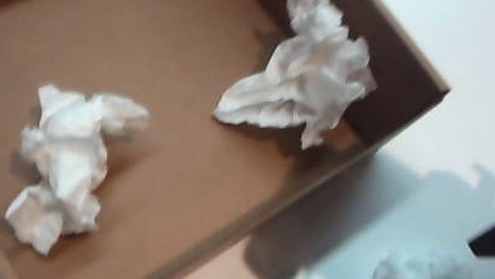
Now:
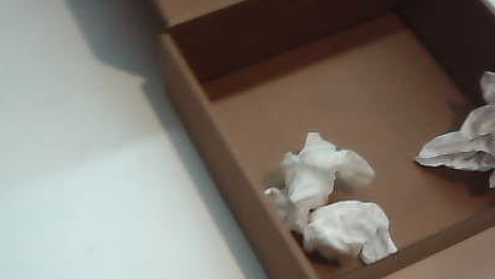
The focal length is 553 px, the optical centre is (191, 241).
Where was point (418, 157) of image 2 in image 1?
[217, 110]
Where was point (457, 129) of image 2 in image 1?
[262, 69]
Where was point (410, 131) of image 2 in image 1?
[206, 73]
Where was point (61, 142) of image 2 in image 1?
out of view
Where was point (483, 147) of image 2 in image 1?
[294, 93]
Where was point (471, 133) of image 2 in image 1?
[278, 76]
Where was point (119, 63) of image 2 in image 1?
out of view
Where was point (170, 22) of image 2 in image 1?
out of view
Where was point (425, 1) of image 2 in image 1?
out of view
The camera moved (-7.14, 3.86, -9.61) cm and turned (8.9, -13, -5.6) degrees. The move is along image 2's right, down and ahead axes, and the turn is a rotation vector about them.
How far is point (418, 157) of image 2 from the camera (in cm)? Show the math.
In image 1: (217, 110)
Lens distortion: small
Without the rotation = (217, 110) rotated by (-8.9, 13, 5.6) degrees = (353, 204)
Shift in x = 353 − 418 = -65 px
Pixels from centre = 353 − 191 = 162 px
Depth = (focal length × move right − pixels from centre × move ahead) / shift = (553 × (-7.14) − 162 × (-9.61)) / (-65) = (-3948.42 − (-1556.82)) / (-65) = -2391.6 / (-65) = 36.8 cm
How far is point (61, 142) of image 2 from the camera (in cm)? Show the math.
In image 1: out of view, so can't triangulate
Estimated depth ≈ 38.0 cm
